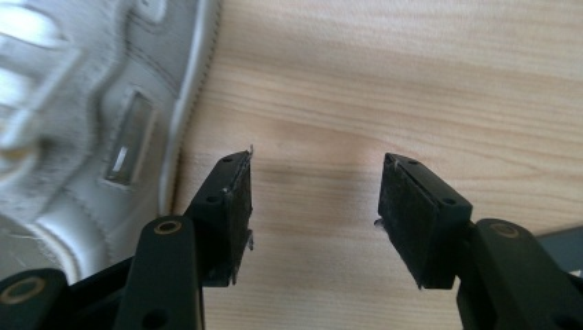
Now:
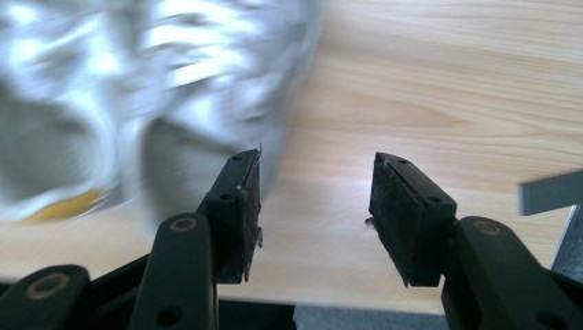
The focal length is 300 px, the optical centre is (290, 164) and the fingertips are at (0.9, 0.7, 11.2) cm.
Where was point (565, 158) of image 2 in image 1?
[570, 208]
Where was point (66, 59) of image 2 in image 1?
out of view
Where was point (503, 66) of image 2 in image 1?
[484, 85]
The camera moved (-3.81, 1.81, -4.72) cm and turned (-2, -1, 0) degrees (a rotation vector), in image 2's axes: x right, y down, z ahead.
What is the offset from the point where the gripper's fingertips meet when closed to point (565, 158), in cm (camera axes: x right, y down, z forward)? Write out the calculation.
Same point in image 1: (570, 208)
Lens distortion: small
With the camera's turn undone = (570, 208) rotated by (2, 1, 0) degrees = (579, 198)
Shift in y = 198 - 158 = 40 px
Pixels from centre = 198 - 164 = 34 px
Depth = (focal length * move down - pixels from centre * move ahead) / shift = (300 * 1.81 - 34 * (-4.72)) / 40 = (543 - (-160.48)) / 40 = 703.48 / 40 = 17.6 cm
Right of the camera: about 16.3 cm
Down from the camera: about -0.3 cm
Offset = (right, down, depth) - fingertips = (16.3, -0.3, 17.6) - (0.9, 0.7, 11.2) = (15.4, -1.0, 6.4) cm
Is that point where the fingertips would close? no
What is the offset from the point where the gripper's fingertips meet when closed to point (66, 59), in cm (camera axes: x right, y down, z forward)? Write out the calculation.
Same point in image 1: out of view, so can't triangulate
Estimated depth: about 15.3 cm
Right of the camera: about -11.6 cm
Down from the camera: about -5.4 cm
Offset = (right, down, depth) - fingertips = (-11.6, -5.4, 15.3) - (0.9, 0.7, 11.2) = (-12.5, -6.1, 4.1) cm
Is that point where the fingertips would close? no
